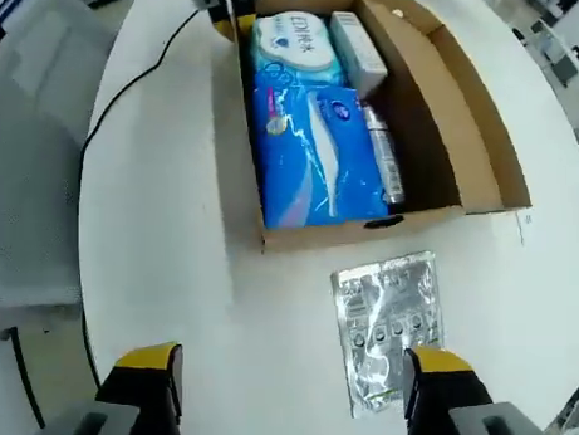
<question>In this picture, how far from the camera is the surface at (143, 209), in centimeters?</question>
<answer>22.8 centimeters</answer>
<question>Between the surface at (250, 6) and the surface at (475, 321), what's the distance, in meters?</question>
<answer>0.439 meters</answer>
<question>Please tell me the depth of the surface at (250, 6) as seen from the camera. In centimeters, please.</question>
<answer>21.7 centimeters</answer>
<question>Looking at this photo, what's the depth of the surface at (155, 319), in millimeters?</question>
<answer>206 millimeters</answer>
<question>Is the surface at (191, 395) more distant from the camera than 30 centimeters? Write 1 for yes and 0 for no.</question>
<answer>0</answer>
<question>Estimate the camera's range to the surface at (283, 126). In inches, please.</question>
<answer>7.8 inches</answer>
